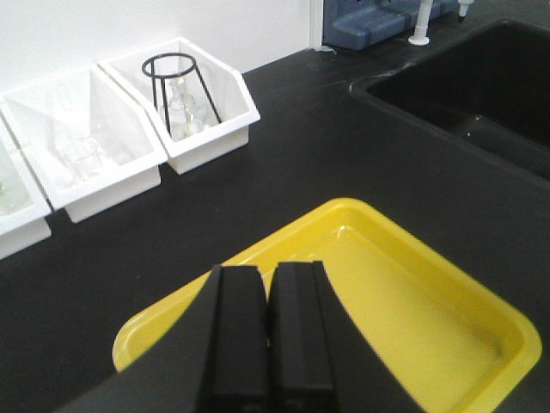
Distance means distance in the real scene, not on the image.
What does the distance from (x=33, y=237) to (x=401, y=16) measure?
831mm

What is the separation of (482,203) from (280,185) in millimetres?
268

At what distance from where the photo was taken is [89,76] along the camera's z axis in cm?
67.6

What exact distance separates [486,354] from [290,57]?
27.39 inches

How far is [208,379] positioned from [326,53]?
3.009ft

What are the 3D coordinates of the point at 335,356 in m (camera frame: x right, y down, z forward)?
(0.013, 0.032, 0.080)

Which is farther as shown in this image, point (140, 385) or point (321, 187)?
point (321, 187)

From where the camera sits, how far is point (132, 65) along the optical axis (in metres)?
0.708

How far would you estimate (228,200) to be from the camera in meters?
0.591

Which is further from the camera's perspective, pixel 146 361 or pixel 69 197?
pixel 69 197

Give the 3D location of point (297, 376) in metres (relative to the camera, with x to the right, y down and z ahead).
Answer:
(0.005, 0.034, 0.076)

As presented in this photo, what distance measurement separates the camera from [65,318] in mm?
463

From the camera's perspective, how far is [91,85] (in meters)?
0.682

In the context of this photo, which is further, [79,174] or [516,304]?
[79,174]

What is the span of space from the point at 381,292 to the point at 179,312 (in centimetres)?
21.7

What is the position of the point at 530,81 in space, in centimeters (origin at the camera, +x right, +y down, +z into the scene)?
(61.9, -25.0, 100.5)

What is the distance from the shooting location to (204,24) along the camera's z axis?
76.9cm

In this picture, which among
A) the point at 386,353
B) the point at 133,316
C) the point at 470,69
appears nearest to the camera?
the point at 386,353

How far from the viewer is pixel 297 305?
96 mm

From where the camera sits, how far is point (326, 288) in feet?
0.340

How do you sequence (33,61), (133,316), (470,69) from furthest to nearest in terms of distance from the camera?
(470,69) → (33,61) → (133,316)

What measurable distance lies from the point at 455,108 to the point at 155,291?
35.09 inches

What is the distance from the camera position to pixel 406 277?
0.478 m
